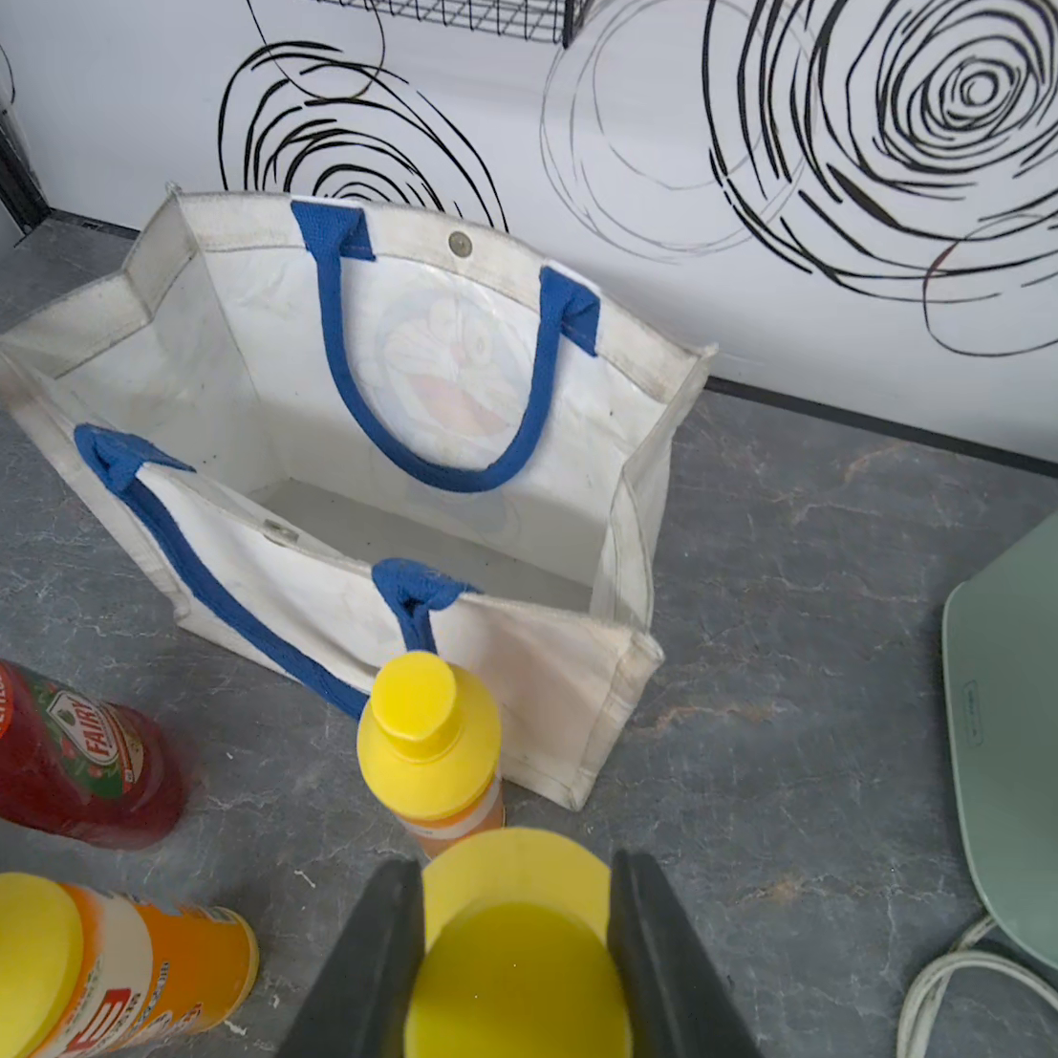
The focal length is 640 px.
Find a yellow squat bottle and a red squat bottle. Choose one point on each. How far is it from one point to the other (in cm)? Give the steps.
Yellow squat bottle: pixel (432, 713), depth ≈ 20.1 cm
Red squat bottle: pixel (63, 761), depth ≈ 31.8 cm
Difference across the image ≈ 20.5 cm
Depth difference = 31.8 − 20.1 = 11.7 cm
Distance = √(difference across the image² + depth difference²) = √(20.5² + 11.7²) = 23.6 cm
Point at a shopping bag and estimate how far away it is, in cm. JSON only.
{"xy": [343, 407], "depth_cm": 44.3}
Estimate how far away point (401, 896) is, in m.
0.083
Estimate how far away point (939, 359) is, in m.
0.539
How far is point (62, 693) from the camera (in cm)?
35.0
